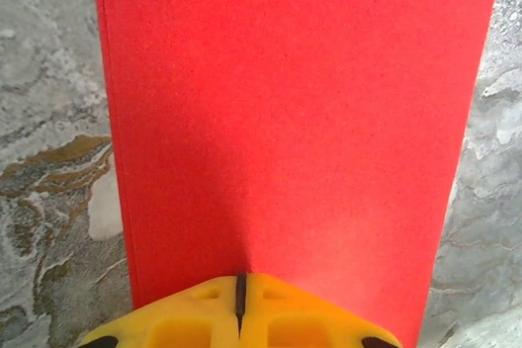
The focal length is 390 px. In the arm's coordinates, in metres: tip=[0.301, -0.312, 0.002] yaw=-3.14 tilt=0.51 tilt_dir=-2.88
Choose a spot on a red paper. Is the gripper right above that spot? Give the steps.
Red paper: at (290, 91)
Where the gripper would land: (236, 295)
Offset right in the picture ~ 0.012 m
Offset up in the picture ~ 0.049 m
Picture right, in the arm's axes = (cos(yaw), sin(yaw)) = (cos(-3.14), sin(-3.14)) = (-1.000, -0.002)
Picture up, in the arm's axes = (-sin(yaw), cos(yaw)) = (0.002, -1.000)
Move = offset right * picture right + offset up * picture up = 0.012 * (-1.000, -0.002) + 0.049 * (0.002, -1.000) = (-0.012, -0.049) m
Target = tip + move = (0.301, -0.312) + (-0.012, -0.049) = (0.289, -0.361) m
Distance to move = sqrt((-0.012)**2 + (-0.049)**2) = 0.050 m
Lined up (within 0.02 m)? 0.050 >= 0.02, so no
